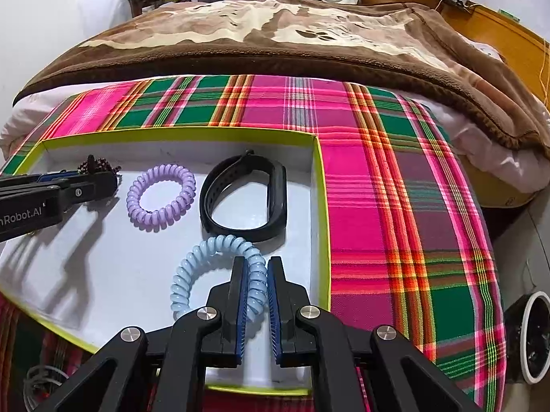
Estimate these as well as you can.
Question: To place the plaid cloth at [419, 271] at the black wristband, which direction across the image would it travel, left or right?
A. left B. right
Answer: A

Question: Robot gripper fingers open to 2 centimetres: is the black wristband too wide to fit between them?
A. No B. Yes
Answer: B

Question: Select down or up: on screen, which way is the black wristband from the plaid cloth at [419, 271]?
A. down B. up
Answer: B

